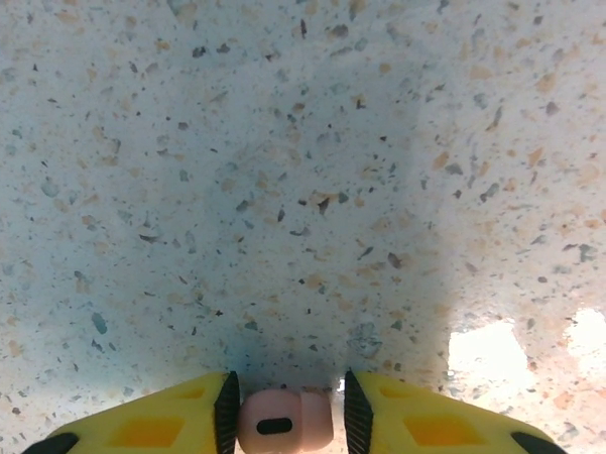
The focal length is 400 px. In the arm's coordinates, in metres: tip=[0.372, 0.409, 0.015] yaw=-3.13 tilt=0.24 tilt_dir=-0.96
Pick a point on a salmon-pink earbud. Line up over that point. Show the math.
Salmon-pink earbud: at (283, 425)
Going straight down, the gripper lands at: (290, 392)
Offset right in the picture: about 0.000 m
Offset up in the picture: about 0.000 m
Picture right, in the arm's axes = (cos(yaw), sin(yaw)) = (cos(-3.13), sin(-3.13)) = (-1.000, -0.012)
Picture up, in the arm's axes = (-sin(yaw), cos(yaw)) = (0.012, -1.000)
Move = offset right * picture right + offset up * picture up = 0.000 * (-1.000, -0.012) + 0.000 * (0.012, -1.000) = (0.000, 0.000) m
Goal = tip + move = (0.372, 0.409) + (0.000, 0.000) = (0.372, 0.409) m
Length of the move = sqrt(0.000^2 + 0.000^2) = 0.000 m
Lined up before the move (within 0.02 m)? 0.000 < 0.02, so yes
